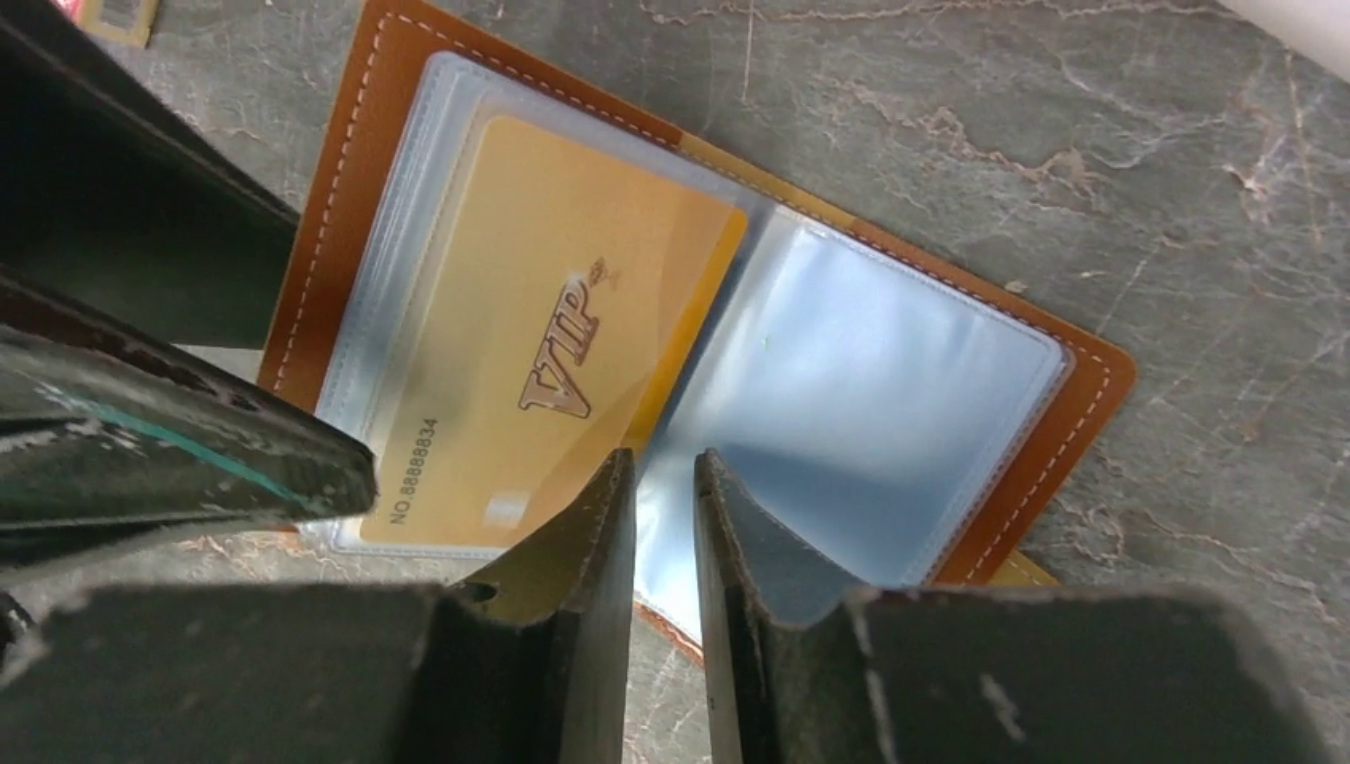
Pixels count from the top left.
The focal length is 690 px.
(1) To push the orange-tan credit card at pixel (543, 352) closer to the pale silvery-blue page, which way in the camera image should the gripper shove it, left or right?
Solution: right
(2) If the image were rotated 90 degrees clockwise, would the pale silvery-blue page be below or above the orange-tan credit card at pixel (543, 352)?
Solution: below
